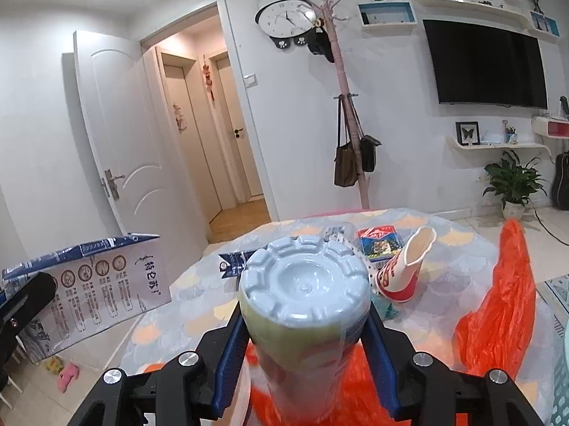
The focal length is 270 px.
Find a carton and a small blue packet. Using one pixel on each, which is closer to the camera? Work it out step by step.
Carton: at (86, 283), depth ~ 13.8 cm
Small blue packet: at (378, 240), depth ~ 38.8 cm
Comparison: 13.8 < 38.8
Answer: carton
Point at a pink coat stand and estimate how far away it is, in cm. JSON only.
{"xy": [346, 106], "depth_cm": 136.9}
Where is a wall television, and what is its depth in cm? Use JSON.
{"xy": [484, 67], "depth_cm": 122.1}
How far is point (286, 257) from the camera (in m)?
0.10
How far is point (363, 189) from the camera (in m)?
1.62
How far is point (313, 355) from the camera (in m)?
0.08
